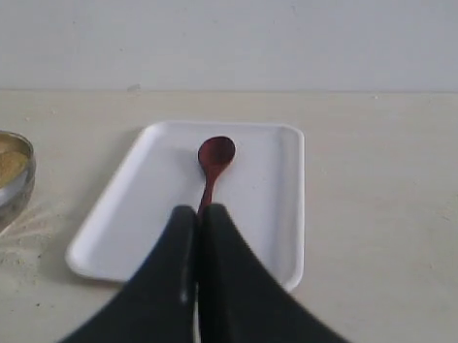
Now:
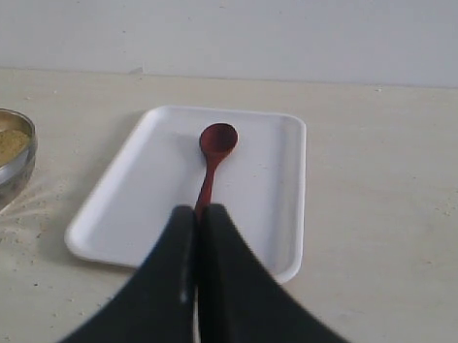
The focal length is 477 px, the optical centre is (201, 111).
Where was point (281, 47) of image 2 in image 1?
[276, 59]
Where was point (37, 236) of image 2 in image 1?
[38, 257]
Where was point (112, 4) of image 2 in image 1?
[107, 23]
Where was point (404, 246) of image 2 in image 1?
[405, 252]
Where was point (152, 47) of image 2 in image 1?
[148, 64]
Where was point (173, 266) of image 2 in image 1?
on the gripper
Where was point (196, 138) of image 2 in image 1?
[195, 151]
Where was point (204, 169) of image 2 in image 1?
[203, 181]
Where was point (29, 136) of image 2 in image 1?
[28, 156]
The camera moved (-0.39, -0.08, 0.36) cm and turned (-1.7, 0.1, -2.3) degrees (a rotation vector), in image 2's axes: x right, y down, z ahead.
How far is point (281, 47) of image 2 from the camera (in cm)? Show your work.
In image 1: (276, 59)
Lens distortion: small
Without the rotation = (276, 59) rotated by (1.7, -0.1, 2.3) degrees = (278, 48)
Parallax in x = 278 - 281 = -3 px, too small to triangulate
Depth by eye ≈ 66.7 cm
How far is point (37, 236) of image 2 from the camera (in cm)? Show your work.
In image 1: (38, 257)
Lens distortion: small
Without the rotation = (38, 257) rotated by (1.7, -0.1, 2.3) degrees = (33, 235)
Parallax in x = 33 - 37 = -4 px, too small to triangulate
Depth by eye ≈ 41.9 cm
